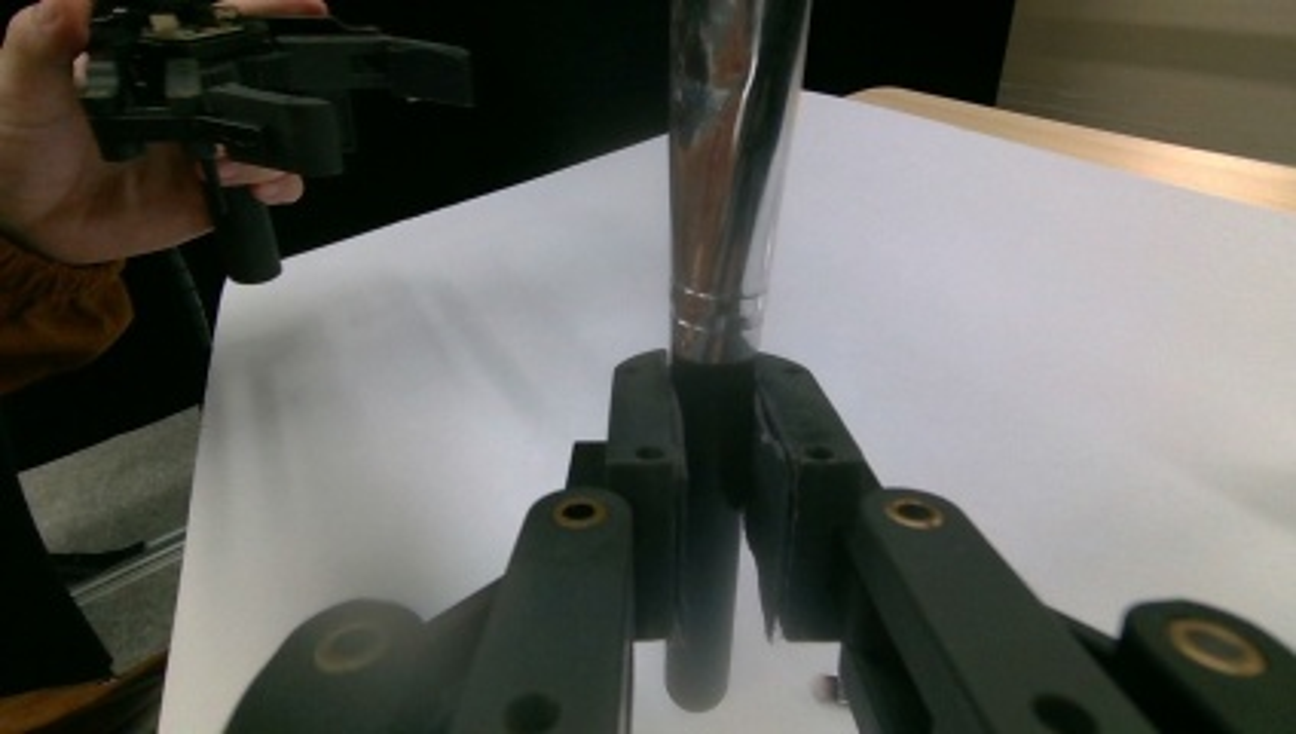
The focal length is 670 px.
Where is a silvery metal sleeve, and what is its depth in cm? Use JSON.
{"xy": [735, 38], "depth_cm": 6.9}
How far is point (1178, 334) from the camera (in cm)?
25.9
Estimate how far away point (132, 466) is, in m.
1.44
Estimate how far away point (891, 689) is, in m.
0.06
